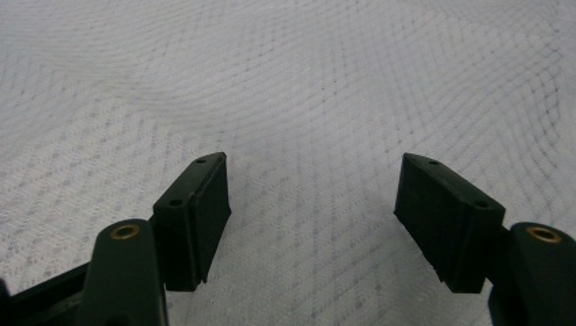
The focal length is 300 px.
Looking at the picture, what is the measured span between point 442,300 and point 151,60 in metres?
0.171

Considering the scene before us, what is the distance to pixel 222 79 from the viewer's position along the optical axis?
0.506 ft

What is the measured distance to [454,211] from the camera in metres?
0.073

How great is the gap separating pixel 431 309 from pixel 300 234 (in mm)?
51

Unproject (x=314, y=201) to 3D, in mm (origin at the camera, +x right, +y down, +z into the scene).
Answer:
(11, 16, 119)

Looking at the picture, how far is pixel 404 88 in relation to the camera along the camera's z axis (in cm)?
15.8

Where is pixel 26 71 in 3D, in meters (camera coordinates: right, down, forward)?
(-0.134, -0.047, 0.150)

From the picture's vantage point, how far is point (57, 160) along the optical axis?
124mm

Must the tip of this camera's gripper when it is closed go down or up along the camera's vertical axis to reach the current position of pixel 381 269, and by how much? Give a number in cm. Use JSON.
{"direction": "down", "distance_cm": 3.2}

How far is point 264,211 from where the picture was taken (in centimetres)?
11.0

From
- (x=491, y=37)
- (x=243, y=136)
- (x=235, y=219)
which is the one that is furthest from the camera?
(x=491, y=37)

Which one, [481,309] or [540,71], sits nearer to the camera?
[481,309]

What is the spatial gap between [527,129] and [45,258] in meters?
0.211

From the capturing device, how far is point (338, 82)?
157mm

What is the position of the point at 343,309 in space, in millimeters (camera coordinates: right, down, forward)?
(18, 49, 98)

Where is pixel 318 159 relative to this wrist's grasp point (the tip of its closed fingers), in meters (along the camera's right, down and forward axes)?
(0.005, -0.008, 0.018)

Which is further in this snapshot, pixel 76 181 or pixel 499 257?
pixel 76 181

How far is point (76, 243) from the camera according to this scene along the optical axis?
105mm

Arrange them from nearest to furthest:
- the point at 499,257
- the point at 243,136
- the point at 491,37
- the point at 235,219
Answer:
the point at 499,257 < the point at 235,219 < the point at 243,136 < the point at 491,37

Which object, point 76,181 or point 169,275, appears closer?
point 169,275

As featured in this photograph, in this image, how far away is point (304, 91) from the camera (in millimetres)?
152

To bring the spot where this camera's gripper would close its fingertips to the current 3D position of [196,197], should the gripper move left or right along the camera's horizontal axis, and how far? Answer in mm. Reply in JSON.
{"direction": "left", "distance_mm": 31}

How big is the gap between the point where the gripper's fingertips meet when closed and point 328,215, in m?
0.016

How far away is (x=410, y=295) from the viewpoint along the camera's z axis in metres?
0.101

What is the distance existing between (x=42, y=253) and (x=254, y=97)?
0.106 m

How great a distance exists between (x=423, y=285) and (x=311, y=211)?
0.046 m

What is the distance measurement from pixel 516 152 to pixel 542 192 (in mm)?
20
